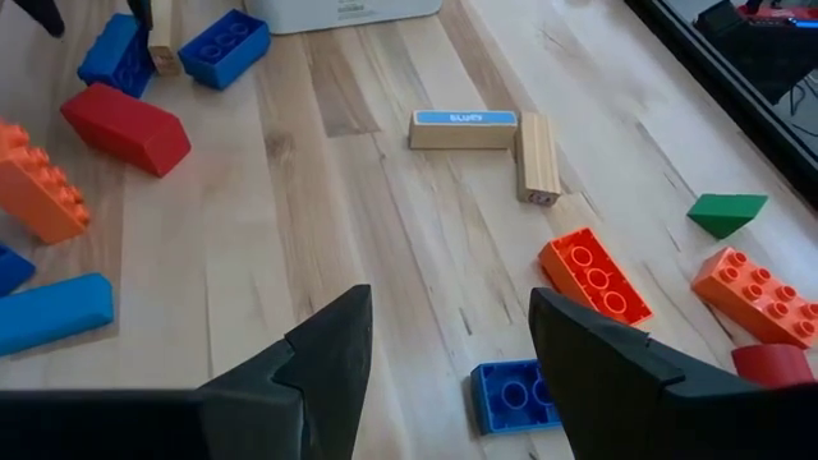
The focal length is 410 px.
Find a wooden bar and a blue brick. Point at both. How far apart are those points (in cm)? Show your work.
Wooden bar: at (537, 156), depth ≈ 29.5 cm
Blue brick: at (511, 390), depth ≈ 20.4 cm
Gap across the image ≈ 13.8 cm
Depth gap = 29.5 - 20.4 = 9.1 cm
Total distance = sqrt(gap across the image^2 + depth gap^2) = sqrt(13.8^2 + 9.1^2) = 16.5 cm
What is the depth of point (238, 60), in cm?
30.7
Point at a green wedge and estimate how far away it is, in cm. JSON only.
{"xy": [726, 211], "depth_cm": 28.6}
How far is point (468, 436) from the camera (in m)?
0.21
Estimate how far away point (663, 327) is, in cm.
25.5
